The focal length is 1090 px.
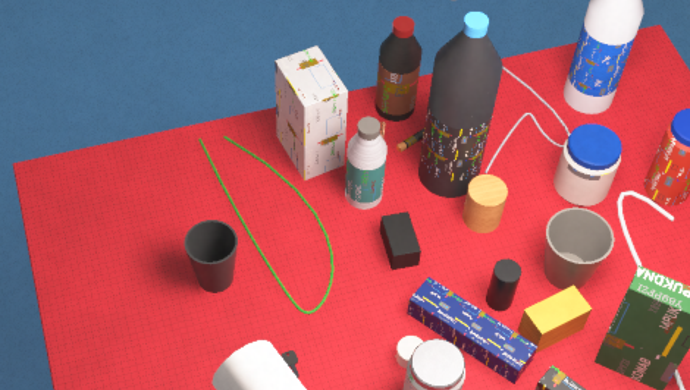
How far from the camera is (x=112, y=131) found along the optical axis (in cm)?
272.7

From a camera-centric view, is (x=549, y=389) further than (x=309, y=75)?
No

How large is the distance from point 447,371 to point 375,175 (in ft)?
1.05

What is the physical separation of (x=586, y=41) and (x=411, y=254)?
40.7 cm

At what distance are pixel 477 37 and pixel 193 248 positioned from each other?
17.99 inches

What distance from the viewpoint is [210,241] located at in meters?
1.46

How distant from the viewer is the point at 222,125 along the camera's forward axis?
1.64 meters

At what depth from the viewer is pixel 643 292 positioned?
4.162 feet

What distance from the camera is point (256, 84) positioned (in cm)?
283.3

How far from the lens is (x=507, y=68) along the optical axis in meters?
1.72

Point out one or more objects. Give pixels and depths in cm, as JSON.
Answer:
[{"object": "cup", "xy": [576, 244], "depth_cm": 150.3}, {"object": "bottle", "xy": [398, 72], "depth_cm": 156.5}, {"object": "box", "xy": [400, 241], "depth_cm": 148.1}]

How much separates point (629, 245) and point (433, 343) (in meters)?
0.38

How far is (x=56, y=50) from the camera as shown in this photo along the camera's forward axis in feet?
9.45

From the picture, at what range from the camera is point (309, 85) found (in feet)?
4.82

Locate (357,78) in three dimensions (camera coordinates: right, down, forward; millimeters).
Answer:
(32, -303, 2856)

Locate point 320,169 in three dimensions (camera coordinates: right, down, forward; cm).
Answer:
(-3.5, -3.7, 157.9)
